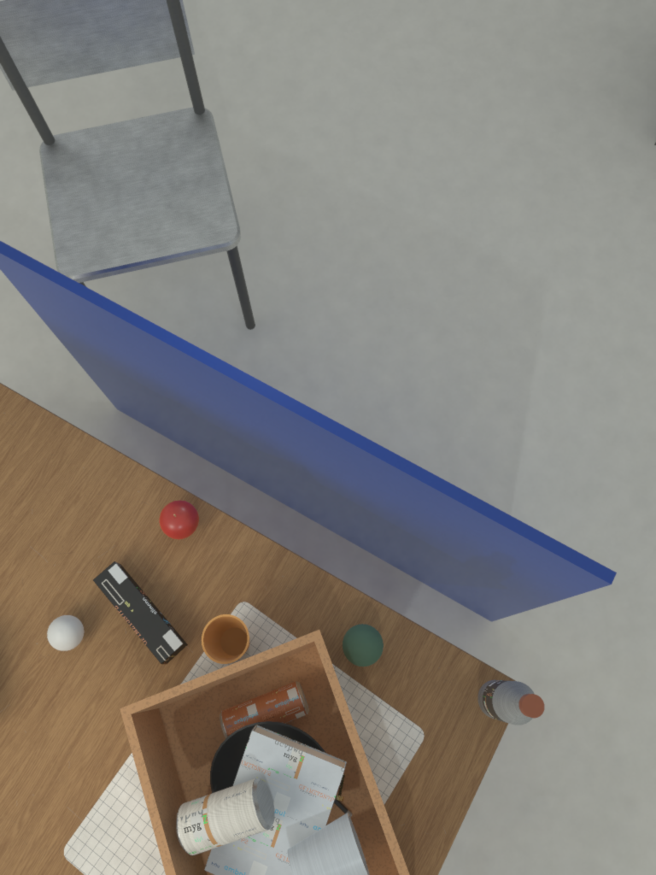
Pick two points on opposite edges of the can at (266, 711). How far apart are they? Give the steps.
Real span ≈ 13.4 cm
Edges: (222, 729), (304, 696)
Apparent span = sqrt((304 - 222)^2 + (729 - 696)^2) = 88 px
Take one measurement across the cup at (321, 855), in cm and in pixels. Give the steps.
Real span ≈ 9.7 cm
Edges: (290, 866), (359, 843)
Apparent span = sqrt((359 - 290)^2 + (866 - 843)^2) = 73 px
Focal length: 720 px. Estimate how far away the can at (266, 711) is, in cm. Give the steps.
Depth = focal length * real span / apparent span = 720 * 13.4 / 88 = 109.6 cm
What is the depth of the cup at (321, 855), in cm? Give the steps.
Depth = focal length * real span / apparent span = 720 * 9.7 / 73 = 95.7 cm
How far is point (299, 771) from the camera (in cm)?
101.9
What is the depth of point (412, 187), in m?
2.290
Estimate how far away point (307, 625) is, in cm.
121.4
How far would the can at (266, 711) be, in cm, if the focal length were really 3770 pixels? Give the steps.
Depth = focal length * real span / apparent span = 3770 * 13.4 / 88 = 574.1 cm
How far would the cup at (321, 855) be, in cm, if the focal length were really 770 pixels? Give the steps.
Depth = focal length * real span / apparent span = 770 * 9.7 / 73 = 102.3 cm
